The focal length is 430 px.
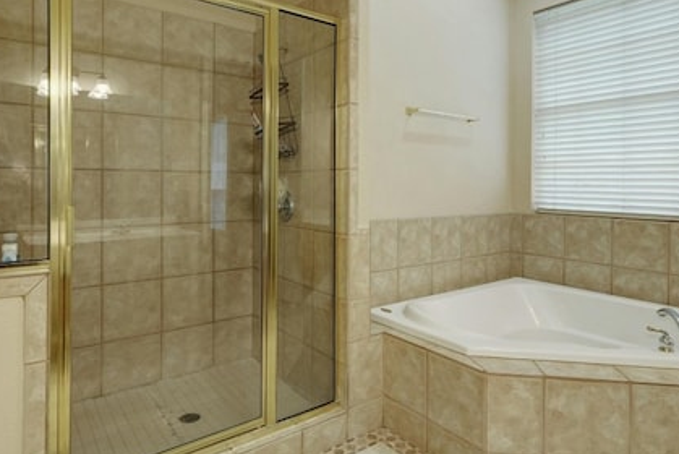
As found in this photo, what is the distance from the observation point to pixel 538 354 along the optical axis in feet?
5.78

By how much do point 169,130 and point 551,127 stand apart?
248 cm

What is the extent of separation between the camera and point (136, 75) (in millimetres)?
2143

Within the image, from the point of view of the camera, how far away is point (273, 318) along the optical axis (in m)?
2.08

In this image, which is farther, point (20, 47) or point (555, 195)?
point (555, 195)

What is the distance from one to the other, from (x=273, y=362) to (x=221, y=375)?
1.65 feet

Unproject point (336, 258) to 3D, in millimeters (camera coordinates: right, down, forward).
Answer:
(-16, 147, 2147)

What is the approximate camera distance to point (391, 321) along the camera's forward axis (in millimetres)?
2159

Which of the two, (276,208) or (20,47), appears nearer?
(20,47)

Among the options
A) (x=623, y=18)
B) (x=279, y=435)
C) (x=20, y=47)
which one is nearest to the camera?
(x=20, y=47)

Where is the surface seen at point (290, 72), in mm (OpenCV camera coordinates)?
(-234, -750, 2000)

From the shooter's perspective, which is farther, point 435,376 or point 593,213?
point 593,213

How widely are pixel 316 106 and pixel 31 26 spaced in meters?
1.17

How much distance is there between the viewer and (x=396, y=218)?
8.04 ft

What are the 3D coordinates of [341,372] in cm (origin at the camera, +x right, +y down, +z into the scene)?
(1, 69, 214)

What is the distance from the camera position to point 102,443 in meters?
1.71

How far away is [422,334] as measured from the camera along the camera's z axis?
79.0 inches

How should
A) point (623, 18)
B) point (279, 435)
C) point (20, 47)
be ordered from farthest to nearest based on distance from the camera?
point (623, 18), point (279, 435), point (20, 47)

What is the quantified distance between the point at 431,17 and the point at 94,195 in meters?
2.11

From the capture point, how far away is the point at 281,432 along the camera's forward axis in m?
1.95

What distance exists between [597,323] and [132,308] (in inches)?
104

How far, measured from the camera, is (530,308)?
9.19ft

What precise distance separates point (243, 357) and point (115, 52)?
5.45 feet
